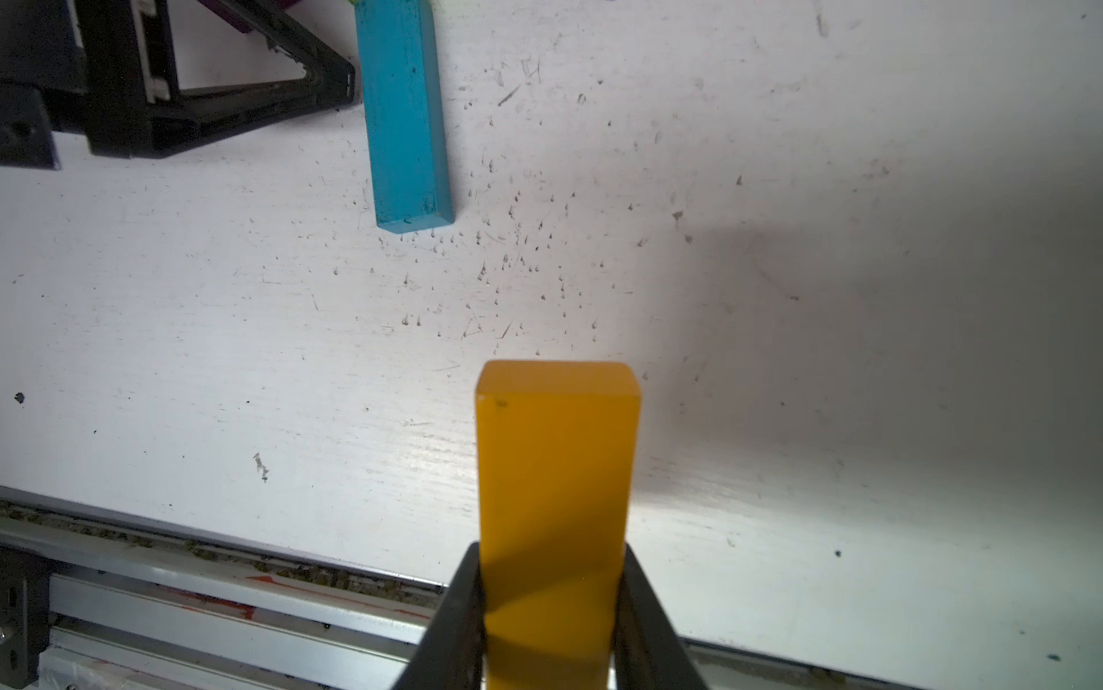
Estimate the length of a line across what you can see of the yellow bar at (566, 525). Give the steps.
Physical size ≈ 2.8 cm
Endpoints: (481, 525), (625, 525)
Size in pixels = 625 - 481 = 144 px
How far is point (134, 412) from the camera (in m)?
0.213
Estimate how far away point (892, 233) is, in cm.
14.1
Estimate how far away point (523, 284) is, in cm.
16.8
